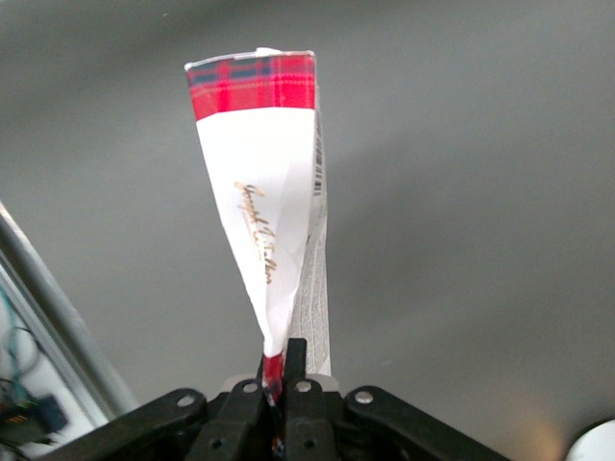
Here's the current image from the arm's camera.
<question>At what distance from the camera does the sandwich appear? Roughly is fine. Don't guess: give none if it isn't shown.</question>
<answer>none</answer>
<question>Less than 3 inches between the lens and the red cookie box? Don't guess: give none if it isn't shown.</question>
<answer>no</answer>
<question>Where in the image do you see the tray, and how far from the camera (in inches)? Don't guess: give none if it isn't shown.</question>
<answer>none</answer>
